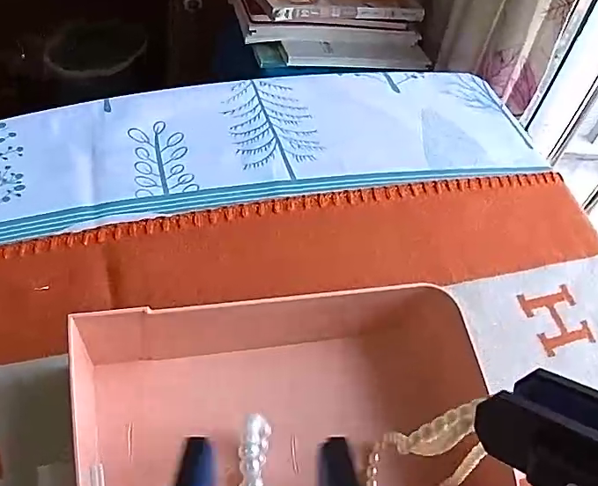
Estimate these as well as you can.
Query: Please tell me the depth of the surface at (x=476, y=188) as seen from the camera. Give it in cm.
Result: 36.7
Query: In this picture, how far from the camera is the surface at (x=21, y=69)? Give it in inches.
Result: 41.7
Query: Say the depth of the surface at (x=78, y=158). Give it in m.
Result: 0.333
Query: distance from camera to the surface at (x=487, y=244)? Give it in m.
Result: 0.338
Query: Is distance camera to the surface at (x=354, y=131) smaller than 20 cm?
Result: Nope
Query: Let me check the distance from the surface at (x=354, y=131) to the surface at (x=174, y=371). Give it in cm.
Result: 22.0
